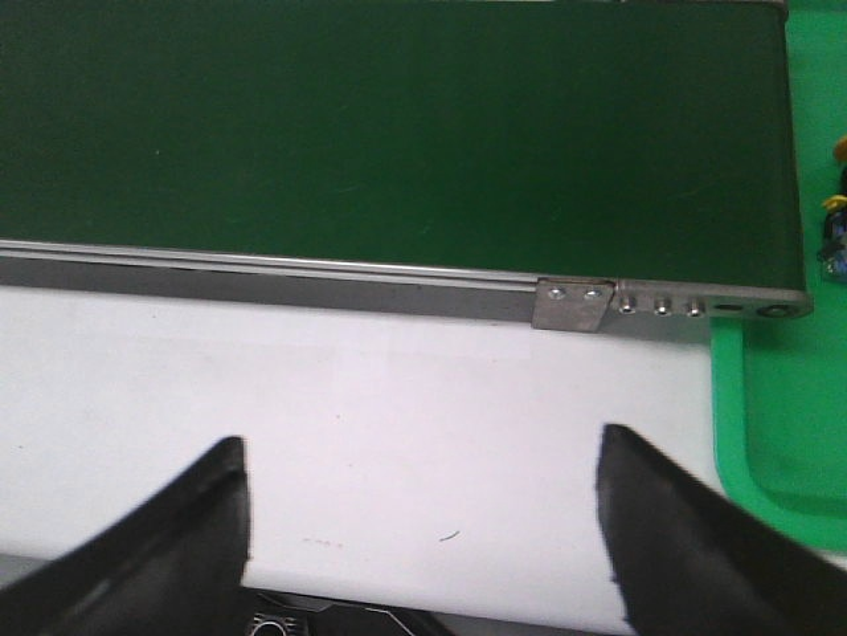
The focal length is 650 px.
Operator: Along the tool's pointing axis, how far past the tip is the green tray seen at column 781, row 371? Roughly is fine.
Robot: 8 inches.
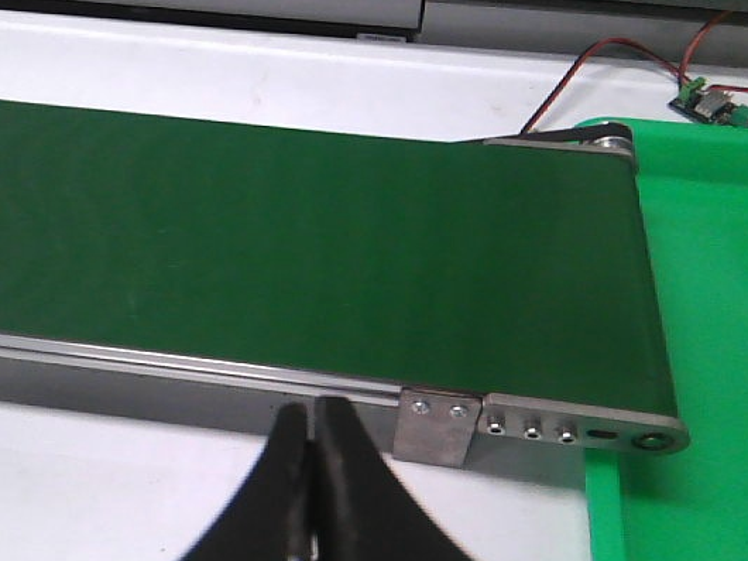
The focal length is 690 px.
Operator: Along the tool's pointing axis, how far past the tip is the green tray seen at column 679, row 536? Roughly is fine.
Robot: 6 inches.
